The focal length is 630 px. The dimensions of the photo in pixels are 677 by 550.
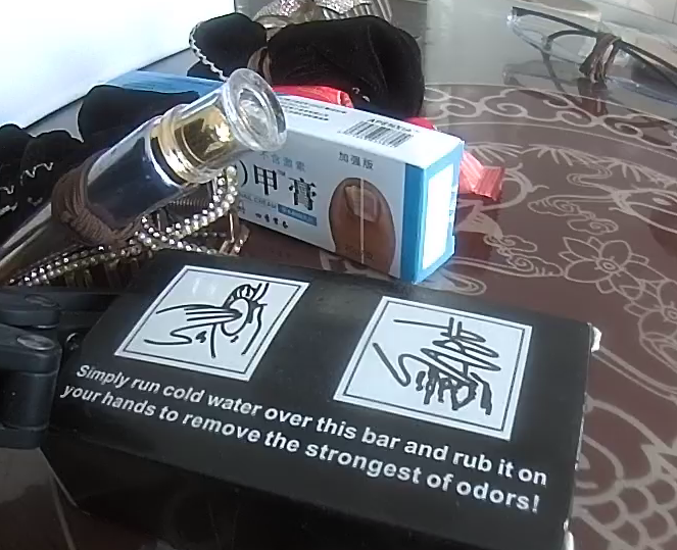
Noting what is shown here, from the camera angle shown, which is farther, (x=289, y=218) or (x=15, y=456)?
(x=289, y=218)

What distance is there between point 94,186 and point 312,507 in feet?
0.294

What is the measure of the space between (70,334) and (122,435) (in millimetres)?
30

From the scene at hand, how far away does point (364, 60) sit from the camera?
234 mm

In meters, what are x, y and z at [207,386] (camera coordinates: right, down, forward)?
(-0.022, 0.018, 0.104)

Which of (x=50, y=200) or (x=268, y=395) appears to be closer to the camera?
(x=268, y=395)

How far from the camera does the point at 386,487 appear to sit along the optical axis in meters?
0.089

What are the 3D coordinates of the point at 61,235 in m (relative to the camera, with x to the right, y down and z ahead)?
(-0.067, -0.013, 0.143)

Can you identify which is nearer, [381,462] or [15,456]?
[381,462]

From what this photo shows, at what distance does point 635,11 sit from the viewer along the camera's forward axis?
7.173 feet

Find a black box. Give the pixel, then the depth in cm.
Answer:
(330,421), 9.7 cm

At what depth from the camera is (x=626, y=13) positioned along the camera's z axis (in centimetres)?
220.8

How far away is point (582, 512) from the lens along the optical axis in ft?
0.387

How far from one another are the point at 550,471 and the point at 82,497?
9.0 centimetres

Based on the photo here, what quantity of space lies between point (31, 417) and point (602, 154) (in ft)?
0.786

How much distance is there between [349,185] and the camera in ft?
0.559

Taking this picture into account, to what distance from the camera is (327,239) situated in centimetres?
18.7

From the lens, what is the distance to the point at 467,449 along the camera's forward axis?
3.65 inches
